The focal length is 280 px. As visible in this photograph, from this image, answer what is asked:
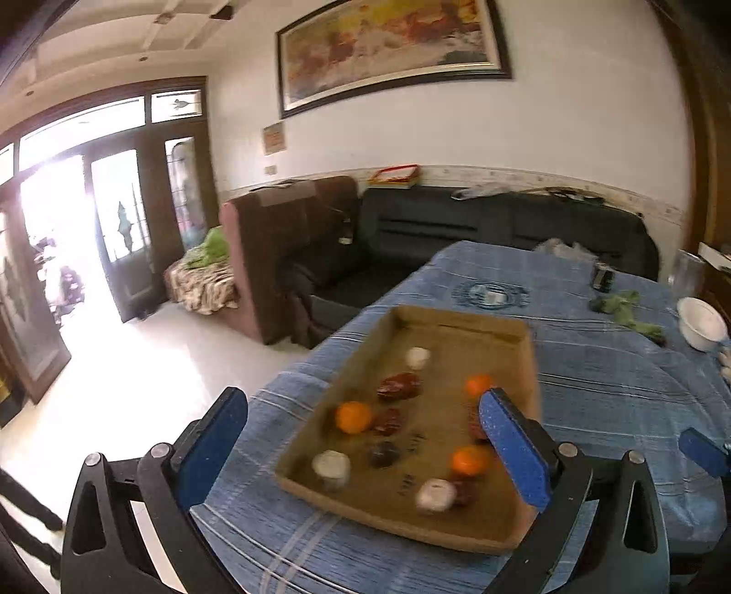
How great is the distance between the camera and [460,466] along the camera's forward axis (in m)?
0.196

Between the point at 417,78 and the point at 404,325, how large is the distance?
1730 mm

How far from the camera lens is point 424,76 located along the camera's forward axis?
50.22 inches

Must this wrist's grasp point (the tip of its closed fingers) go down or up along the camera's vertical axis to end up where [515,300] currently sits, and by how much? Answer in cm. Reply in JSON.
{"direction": "up", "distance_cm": 4.7}

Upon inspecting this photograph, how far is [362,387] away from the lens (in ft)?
1.049

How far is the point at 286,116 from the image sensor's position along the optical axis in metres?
1.968

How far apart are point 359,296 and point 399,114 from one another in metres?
1.250

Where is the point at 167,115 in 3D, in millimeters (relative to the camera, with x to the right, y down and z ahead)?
(-2229, -2183, 2028)

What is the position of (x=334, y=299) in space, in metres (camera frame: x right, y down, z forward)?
(-0.139, -0.038, 1.325)

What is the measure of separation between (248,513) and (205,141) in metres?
3.681

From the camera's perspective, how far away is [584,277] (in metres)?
0.534

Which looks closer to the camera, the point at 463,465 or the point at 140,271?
the point at 463,465

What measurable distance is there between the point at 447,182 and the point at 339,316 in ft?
3.501

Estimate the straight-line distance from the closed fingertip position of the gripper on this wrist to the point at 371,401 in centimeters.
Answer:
18.2

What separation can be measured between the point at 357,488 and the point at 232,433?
0.167 meters

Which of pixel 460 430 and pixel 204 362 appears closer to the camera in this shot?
pixel 460 430

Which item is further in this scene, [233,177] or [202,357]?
[233,177]

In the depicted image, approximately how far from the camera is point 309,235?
1.631 metres

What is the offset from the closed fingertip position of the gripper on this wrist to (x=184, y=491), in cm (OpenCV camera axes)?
(-4.9, 1.6, -7.8)

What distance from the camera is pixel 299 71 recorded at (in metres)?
1.677

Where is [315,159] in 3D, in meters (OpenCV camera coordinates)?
(-0.400, -1.205, 2.045)

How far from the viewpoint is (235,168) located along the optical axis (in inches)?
103.30

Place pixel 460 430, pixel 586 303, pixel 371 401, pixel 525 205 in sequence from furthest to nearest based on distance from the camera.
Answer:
pixel 525 205, pixel 586 303, pixel 371 401, pixel 460 430

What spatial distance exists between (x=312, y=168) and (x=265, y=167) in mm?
641

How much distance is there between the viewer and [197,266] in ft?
6.687

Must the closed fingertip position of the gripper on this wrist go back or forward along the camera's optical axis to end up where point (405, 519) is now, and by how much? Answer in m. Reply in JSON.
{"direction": "forward", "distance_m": 0.045}

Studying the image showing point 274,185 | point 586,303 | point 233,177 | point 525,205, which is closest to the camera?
point 586,303
